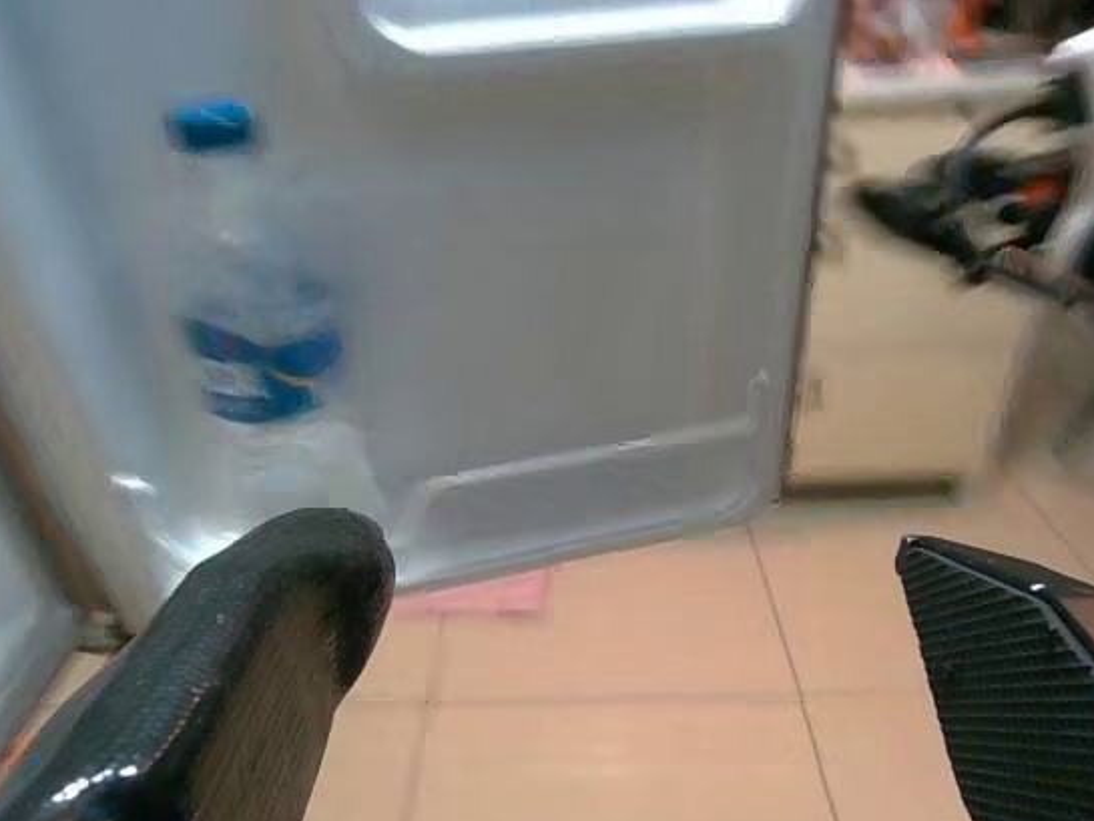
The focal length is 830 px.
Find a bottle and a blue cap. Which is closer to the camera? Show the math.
Bottle: at (276, 420), depth ~ 33.0 cm
Blue cap: at (221, 123), depth ~ 26.1 cm
Compare the depths: 26.1 < 33.0
Closer to the camera: blue cap
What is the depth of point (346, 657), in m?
0.093
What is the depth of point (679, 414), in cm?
39.5
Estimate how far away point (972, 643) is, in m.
0.086
